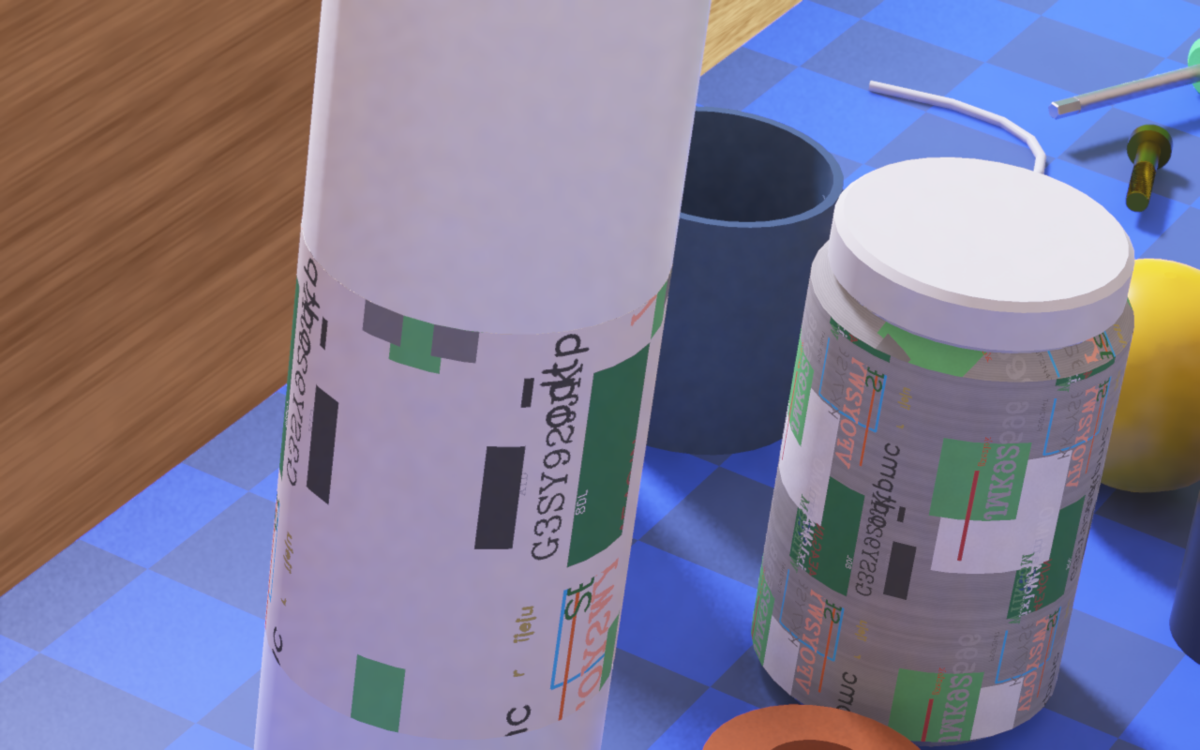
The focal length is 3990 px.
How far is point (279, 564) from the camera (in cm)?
97.3
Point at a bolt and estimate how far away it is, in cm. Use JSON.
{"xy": [1146, 161], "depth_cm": 133.0}
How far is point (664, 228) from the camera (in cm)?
91.8
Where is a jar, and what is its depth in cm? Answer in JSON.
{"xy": [944, 447], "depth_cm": 99.7}
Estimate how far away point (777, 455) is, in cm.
116.7
